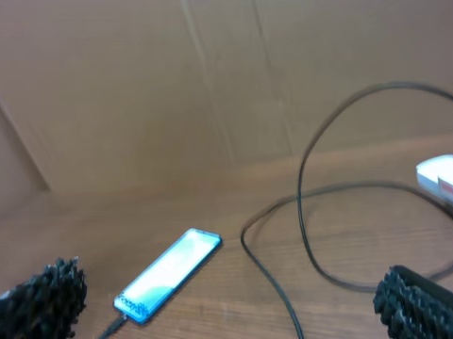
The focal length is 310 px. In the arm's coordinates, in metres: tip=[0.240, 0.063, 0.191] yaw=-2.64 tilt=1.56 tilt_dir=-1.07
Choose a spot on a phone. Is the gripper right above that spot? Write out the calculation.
Phone: at (158, 282)
Going straight down, the gripper lands: below the picture
Gap right in the picture: about -0.175 m
Gap up in the picture: about 0.235 m
Picture right, in the arm's axes = (cos(yaw), sin(yaw)) = (cos(-2.64), sin(-2.64)) = (-0.877, -0.481)
Picture up, in the arm's axes = (-sin(yaw), cos(yaw)) = (0.481, -0.877)
Move = gap right * picture right + gap up * picture up = -0.175 * (-0.877, -0.481) + 0.235 * (0.481, -0.877) = (0.267, -0.122) m
Target = tip + move = (0.240, 0.063) + (0.267, -0.122) = (0.507, -0.059) m
Distance to move = sqrt(0.267^2 + (-0.122)^2) = 0.294 m
Lined up (within 0.02 m)? 0.294 >= 0.02, so no
